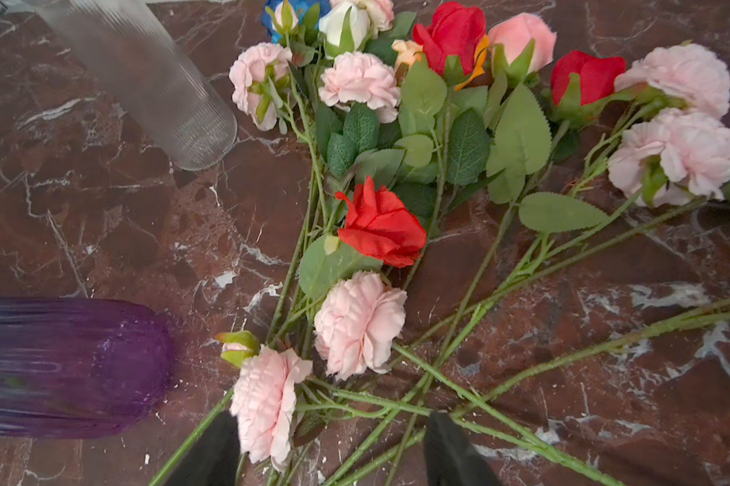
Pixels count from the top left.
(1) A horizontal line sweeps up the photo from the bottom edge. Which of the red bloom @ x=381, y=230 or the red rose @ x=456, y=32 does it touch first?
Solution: the red bloom
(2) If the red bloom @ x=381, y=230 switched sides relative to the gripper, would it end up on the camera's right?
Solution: no
